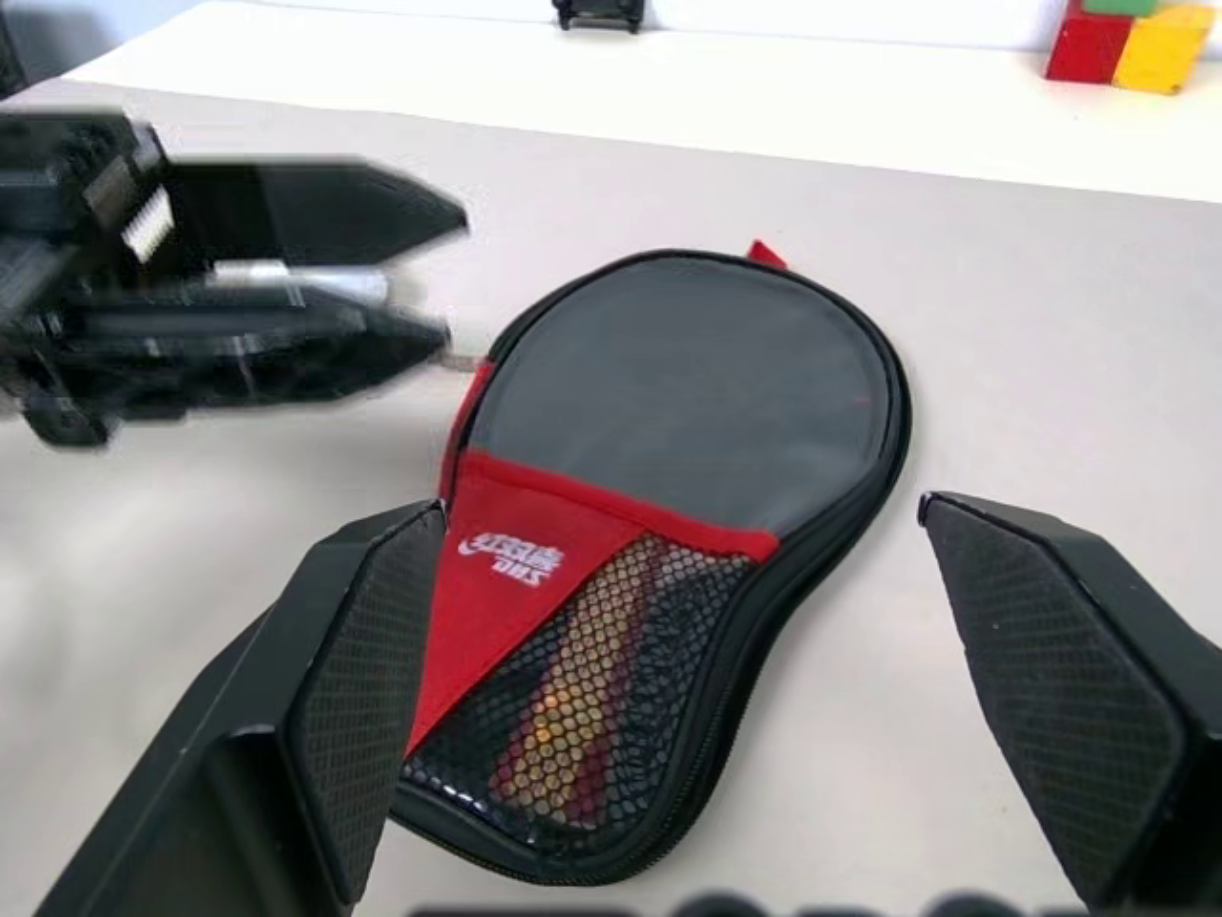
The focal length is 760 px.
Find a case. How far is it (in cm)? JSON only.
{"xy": [680, 434], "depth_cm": 29.9}
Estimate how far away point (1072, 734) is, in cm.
7.3
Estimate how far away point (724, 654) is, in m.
0.235
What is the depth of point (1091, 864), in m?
0.070
